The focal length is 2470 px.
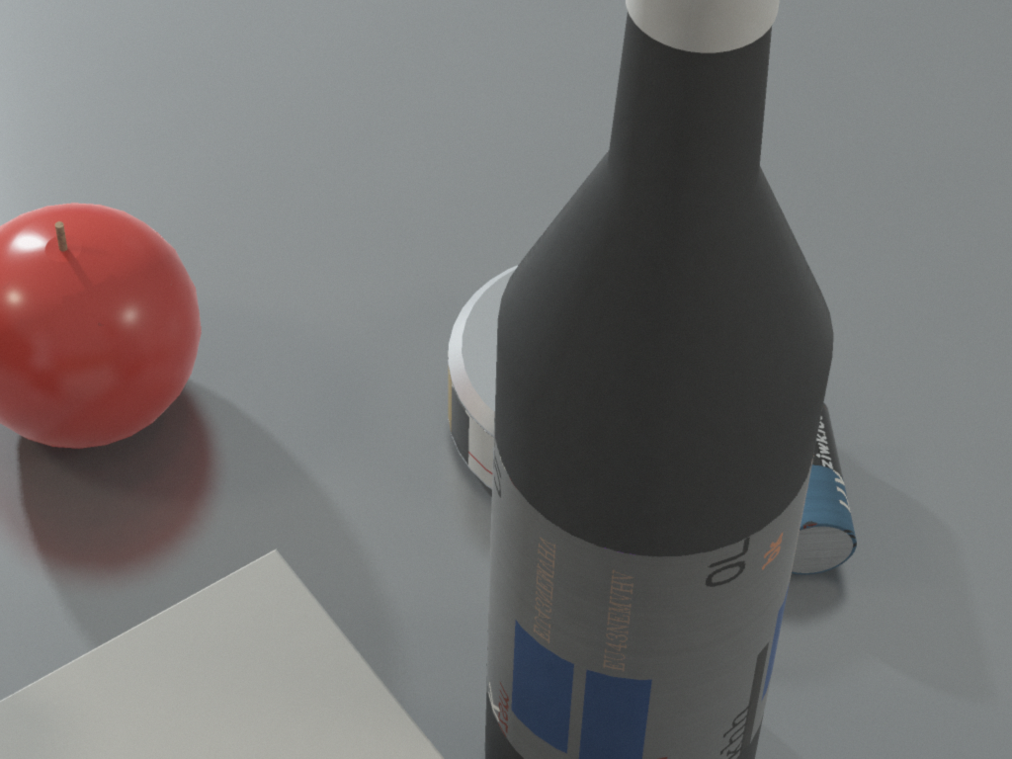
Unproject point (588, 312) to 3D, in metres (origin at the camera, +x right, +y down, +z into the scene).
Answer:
(0.018, -0.014, 0.527)

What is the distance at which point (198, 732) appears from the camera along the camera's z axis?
62.9cm

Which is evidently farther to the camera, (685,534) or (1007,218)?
(1007,218)

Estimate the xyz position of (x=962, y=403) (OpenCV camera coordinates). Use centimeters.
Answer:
(14.5, 0.8, 78.7)

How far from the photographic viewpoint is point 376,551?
746mm

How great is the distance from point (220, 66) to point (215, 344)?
12.9cm

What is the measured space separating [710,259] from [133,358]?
0.261 m

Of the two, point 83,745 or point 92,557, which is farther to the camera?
point 92,557

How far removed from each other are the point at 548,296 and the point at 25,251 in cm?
24.4

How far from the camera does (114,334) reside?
0.721 m

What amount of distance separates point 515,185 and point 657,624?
0.952 feet

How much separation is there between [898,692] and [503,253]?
0.673 feet

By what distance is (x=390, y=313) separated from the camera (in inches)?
31.73

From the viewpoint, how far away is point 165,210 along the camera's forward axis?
83.3 cm

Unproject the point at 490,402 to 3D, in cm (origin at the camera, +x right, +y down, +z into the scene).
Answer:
(-0.5, 0.7, 73.8)

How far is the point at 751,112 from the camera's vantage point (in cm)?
49.3

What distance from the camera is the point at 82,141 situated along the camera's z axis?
0.853 meters

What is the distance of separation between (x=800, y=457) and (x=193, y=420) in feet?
0.890

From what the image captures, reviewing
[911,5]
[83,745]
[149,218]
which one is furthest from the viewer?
[911,5]

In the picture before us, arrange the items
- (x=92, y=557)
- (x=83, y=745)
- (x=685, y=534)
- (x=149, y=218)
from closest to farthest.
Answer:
(x=685, y=534)
(x=83, y=745)
(x=92, y=557)
(x=149, y=218)

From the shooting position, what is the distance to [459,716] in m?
0.709

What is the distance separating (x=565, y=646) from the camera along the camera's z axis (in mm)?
601

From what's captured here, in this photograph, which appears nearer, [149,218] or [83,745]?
[83,745]
